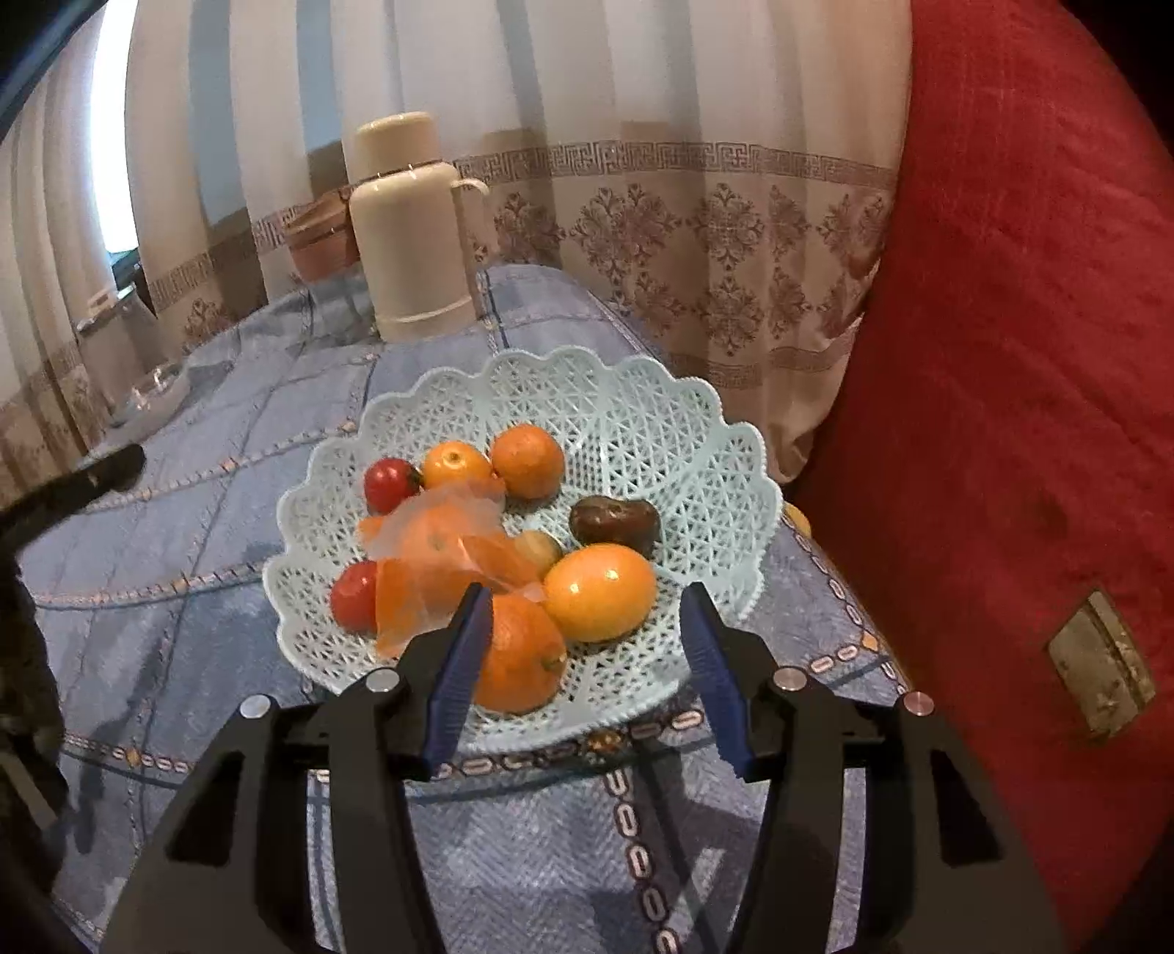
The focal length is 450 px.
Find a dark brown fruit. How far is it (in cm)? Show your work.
Pixel: (613, 523)
Endpoints: (569, 514), (659, 532)
Size in the image = √((659 − 569)² + (532 − 514)²) = 92 px
True size ≈ 3.9 cm
Distance = focal length × true size ÷ size in the image = 450 × 3.9 ÷ 92 = 19.1 cm
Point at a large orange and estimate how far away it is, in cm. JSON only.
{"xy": [518, 654], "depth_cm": 12.7}
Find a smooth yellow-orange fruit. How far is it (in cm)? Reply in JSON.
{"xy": [599, 593], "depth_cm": 15.7}
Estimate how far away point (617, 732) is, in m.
0.15
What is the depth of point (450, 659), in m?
0.09
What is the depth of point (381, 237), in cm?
36.7
